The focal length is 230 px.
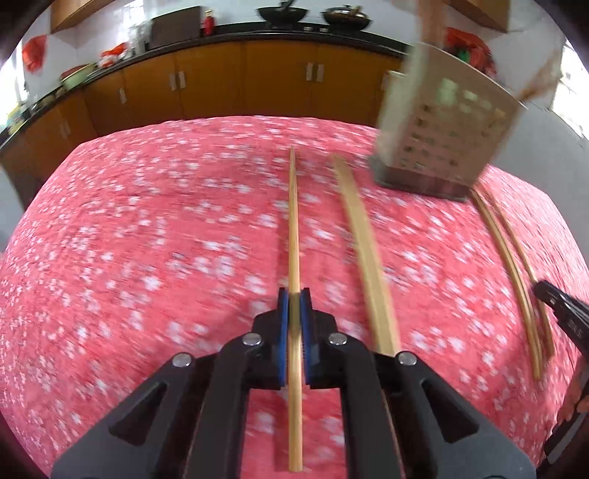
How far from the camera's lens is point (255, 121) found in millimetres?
269

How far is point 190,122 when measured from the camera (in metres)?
0.267

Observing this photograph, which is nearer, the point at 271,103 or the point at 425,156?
the point at 425,156

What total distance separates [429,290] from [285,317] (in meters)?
0.107

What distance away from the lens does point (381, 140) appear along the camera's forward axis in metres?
0.193

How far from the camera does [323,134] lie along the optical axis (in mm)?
255

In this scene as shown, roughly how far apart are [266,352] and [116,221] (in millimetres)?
173

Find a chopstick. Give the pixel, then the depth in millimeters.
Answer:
(293, 220), 159 millimeters

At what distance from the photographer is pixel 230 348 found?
7.1 centimetres

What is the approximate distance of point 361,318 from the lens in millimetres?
123

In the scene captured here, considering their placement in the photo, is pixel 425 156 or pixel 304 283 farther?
pixel 425 156

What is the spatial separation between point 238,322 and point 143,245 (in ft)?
0.309

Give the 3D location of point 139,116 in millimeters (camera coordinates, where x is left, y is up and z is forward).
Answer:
(960, 769, 1008)

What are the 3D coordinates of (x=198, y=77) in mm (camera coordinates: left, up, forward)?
(512, 878, 906)

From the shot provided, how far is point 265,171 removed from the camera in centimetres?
20.1

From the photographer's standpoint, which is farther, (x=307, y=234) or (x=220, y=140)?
(x=220, y=140)

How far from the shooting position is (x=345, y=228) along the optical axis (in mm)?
164

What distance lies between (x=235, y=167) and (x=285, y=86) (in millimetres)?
1115
